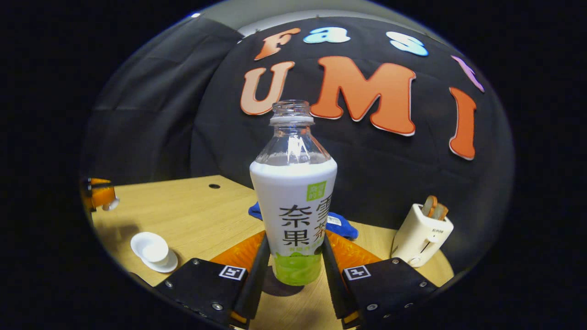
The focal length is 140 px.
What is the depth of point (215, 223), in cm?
32.9
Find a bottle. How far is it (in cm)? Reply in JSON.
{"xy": [292, 168], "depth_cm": 8.0}
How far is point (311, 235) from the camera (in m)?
0.097
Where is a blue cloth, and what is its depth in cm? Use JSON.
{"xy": [345, 229], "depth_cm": 35.4}
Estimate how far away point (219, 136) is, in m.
0.615
